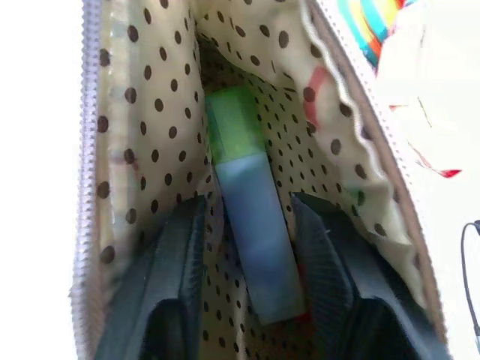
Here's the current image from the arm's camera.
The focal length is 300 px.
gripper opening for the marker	2.2cm.
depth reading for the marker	12.1cm.
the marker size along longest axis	9.7cm.
